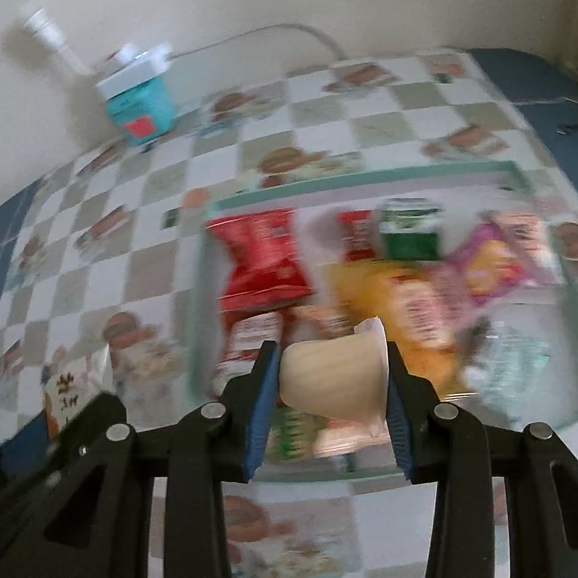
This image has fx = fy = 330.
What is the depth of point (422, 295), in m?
0.175
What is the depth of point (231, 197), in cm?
28.0
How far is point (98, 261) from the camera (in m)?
0.315
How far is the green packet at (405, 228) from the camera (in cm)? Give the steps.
Physical size ≈ 4.3 cm
Edges: (378, 228), (440, 230)
Size in pixels = √((440 - 378)² + (230 - 228)²) = 62 px
Distance from the camera = focal length × physical size / size in pixels = 330 × 4.3 / 62 = 22.9 cm
